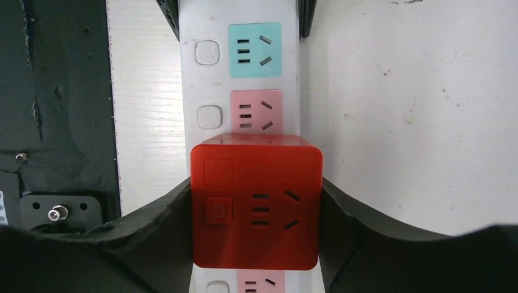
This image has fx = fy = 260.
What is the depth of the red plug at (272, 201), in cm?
11.5
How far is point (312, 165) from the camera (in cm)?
11.2
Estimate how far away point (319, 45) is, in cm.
19.8
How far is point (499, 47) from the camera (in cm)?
19.5
